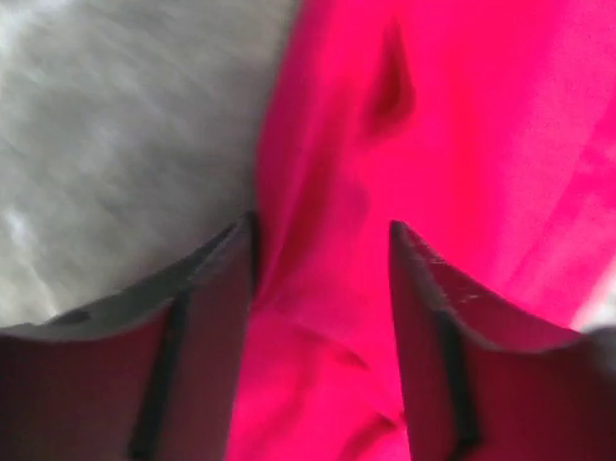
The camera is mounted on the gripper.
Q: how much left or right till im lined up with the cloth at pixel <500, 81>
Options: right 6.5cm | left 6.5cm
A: right 6.5cm
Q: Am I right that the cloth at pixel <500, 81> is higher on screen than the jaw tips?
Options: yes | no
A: yes
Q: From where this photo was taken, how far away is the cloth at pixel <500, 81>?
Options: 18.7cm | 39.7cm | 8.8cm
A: 18.7cm
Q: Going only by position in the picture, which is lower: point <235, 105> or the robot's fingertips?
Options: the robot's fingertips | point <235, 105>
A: the robot's fingertips
